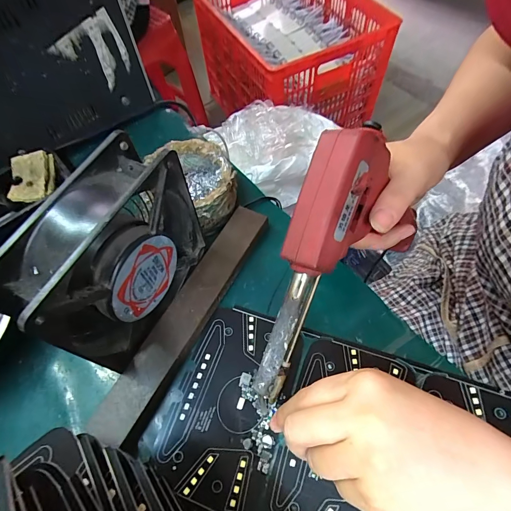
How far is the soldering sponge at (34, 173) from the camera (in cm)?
30.4
